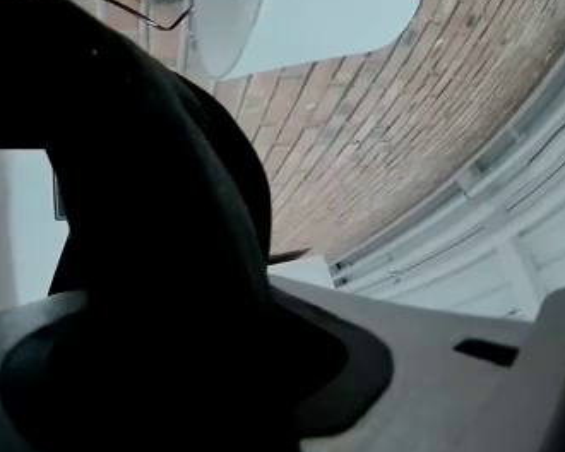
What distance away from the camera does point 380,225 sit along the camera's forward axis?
75.98 inches

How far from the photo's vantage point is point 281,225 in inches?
45.76

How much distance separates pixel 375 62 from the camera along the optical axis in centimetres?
47.2

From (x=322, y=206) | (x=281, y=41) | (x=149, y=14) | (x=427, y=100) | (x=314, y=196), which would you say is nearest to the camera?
(x=281, y=41)

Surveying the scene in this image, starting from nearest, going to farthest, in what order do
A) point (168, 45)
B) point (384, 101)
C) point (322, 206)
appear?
point (168, 45)
point (384, 101)
point (322, 206)

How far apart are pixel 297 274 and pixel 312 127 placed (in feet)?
3.851

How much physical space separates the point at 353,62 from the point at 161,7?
0.370 metres

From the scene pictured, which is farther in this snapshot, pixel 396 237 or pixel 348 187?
pixel 396 237

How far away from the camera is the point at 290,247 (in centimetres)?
157.7

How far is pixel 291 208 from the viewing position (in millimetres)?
1021

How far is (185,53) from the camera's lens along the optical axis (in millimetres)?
302

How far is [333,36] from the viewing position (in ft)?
0.556

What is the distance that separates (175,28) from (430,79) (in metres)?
0.632

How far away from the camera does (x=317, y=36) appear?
0.524ft

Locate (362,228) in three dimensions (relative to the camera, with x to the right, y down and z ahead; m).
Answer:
(0.516, 0.026, 1.786)

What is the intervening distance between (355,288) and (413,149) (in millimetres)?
1687

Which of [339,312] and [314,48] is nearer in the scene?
[339,312]

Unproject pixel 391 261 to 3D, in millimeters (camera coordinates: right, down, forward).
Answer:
(811, 278, 2056)

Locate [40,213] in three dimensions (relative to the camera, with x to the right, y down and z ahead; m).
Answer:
(-0.290, 0.004, 0.231)

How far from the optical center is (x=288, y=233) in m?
1.313

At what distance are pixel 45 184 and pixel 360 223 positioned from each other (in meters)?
1.585

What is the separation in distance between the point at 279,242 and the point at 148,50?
1192 millimetres

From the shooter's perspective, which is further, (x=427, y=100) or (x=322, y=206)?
(x=322, y=206)
